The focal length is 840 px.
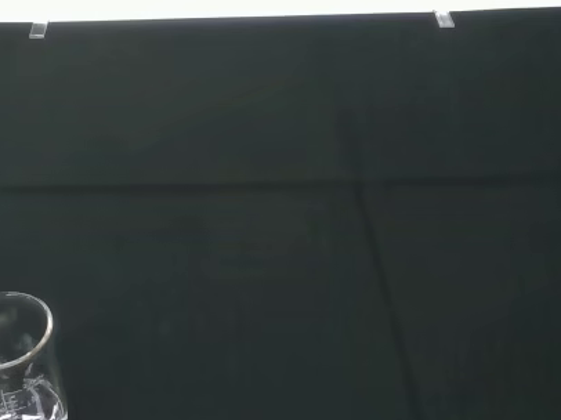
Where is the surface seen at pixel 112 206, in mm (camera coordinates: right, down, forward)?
(-156, -3, 776)

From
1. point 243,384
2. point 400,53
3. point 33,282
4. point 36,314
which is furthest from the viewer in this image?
point 400,53

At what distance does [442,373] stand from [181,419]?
0.654ft

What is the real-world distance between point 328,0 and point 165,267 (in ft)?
7.479

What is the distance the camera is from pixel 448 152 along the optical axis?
865mm

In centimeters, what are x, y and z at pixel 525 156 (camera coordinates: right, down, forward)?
(24.3, -5.3, 86.6)

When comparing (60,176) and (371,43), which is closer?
(60,176)

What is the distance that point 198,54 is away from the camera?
1000 millimetres

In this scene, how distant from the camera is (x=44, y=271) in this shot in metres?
0.706

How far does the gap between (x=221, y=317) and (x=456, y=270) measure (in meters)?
0.208

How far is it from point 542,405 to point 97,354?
0.331 metres

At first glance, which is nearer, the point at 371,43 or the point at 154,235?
the point at 154,235

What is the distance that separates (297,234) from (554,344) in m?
0.230

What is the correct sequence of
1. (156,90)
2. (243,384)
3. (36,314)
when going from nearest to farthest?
(36,314), (243,384), (156,90)

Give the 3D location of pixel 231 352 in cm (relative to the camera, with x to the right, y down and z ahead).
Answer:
(-3.8, 11.1, 64.7)

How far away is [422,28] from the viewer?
106.8cm

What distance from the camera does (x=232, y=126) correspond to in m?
0.886

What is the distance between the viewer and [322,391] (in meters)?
0.623

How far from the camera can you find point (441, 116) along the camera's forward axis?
916 mm

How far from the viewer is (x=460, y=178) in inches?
32.80

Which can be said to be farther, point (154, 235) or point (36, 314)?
point (154, 235)

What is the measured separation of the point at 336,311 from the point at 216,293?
0.100 m

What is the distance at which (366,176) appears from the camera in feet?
2.725
